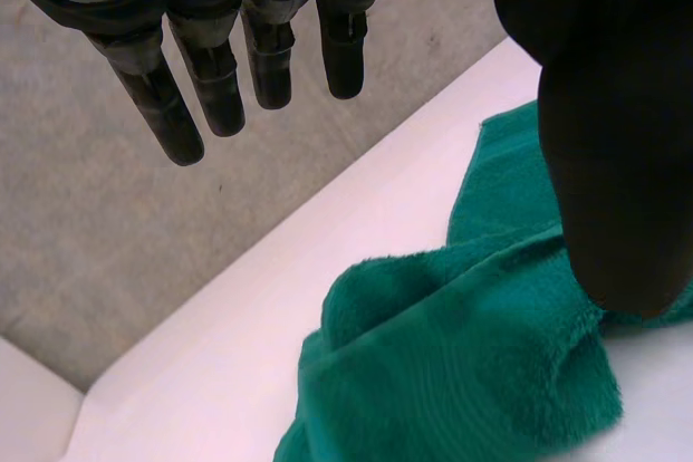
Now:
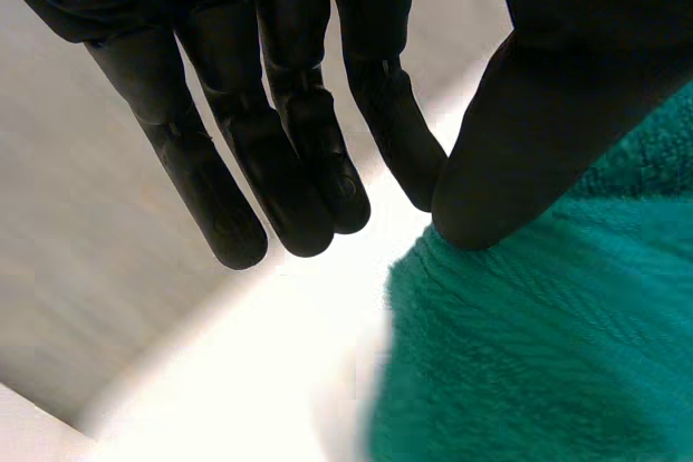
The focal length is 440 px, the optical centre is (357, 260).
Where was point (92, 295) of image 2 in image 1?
[101, 288]
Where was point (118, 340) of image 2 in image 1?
[122, 325]
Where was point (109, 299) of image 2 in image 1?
[115, 292]
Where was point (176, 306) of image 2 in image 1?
[170, 298]
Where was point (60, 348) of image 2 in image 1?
[75, 330]
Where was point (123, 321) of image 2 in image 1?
[126, 310]
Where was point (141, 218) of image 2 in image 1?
[141, 227]
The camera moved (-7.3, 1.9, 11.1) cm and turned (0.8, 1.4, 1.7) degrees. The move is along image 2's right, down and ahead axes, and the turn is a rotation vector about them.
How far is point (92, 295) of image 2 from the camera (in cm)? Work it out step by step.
Same point in image 1: (101, 288)
Lens distortion: small
With the camera's turn undone = (101, 288) rotated by (-0.8, -1.4, -1.7) degrees = (87, 302)
Parallax in y = 302 - 295 = 7 px, too small to triangulate
Estimated depth: about 50.3 cm
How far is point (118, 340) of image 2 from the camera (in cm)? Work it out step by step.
Same point in image 1: (122, 325)
Lens distortion: small
With the camera's turn undone = (122, 325) rotated by (-0.8, -1.4, -1.7) degrees = (110, 339)
Parallax in x = 110 - 118 = -8 px, too small to triangulate
Estimated depth: about 52.8 cm
